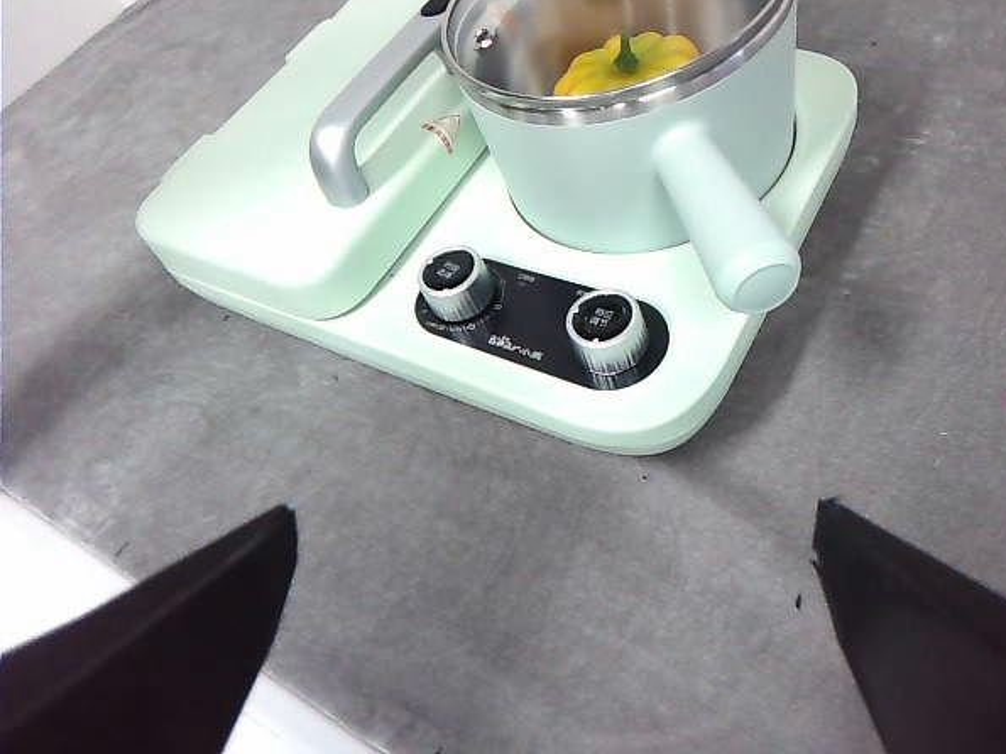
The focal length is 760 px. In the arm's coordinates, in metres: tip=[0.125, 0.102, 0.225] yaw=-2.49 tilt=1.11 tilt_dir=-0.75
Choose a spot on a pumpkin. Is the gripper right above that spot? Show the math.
Pumpkin: at (628, 65)
Where the gripper would land: below the picture
Error right in the picture: about 0.008 m
Error up in the picture: about 0.283 m
Picture right, in the arm's axes = (cos(yaw), sin(yaw)) = (cos(-2.49), sin(-2.49)) = (-0.795, -0.606)
Picture up, in the arm's axes = (-sin(yaw), cos(yaw)) = (0.606, -0.795)
Move = error right * picture right + error up * picture up = 0.008 * (-0.795, -0.606) + 0.283 * (0.606, -0.795) = (0.165, -0.230) m
New position = tip + move = (0.125, 0.102) + (0.165, -0.230) = (0.290, -0.128) m
Length of the move = sqrt(0.165^2 + (-0.230)^2) = 0.283 m
Lined up (within 0.02 m)? 0.283 >= 0.02, so no
